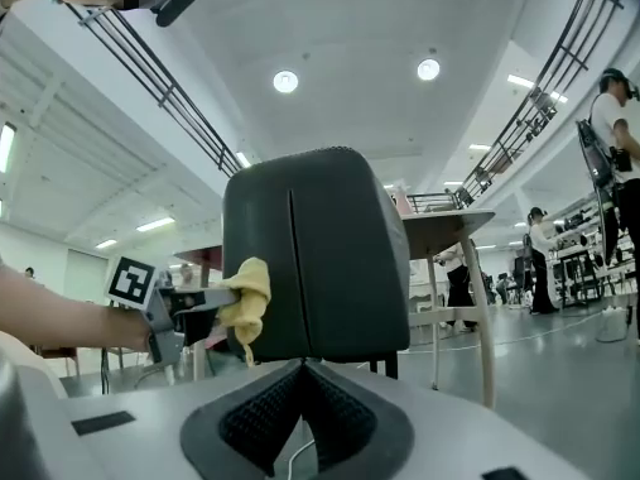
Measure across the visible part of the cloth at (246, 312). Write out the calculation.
Actual size ≈ 7.8 cm
Edges: (217, 312), (264, 312)
Size in pixels = 264 - 217 = 47 px
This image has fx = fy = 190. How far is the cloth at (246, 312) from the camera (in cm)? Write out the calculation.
Distance from the camera = focal length * actual size / size in pixels = 190 * 7.8 / 47 = 31.5 cm
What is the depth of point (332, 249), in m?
0.342
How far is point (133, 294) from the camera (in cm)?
19.1
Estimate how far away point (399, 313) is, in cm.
32.1
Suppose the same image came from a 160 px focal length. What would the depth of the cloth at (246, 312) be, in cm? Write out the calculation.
Distance from the camera = focal length * actual size / size in pixels = 160 * 7.8 / 47 = 26.6 cm
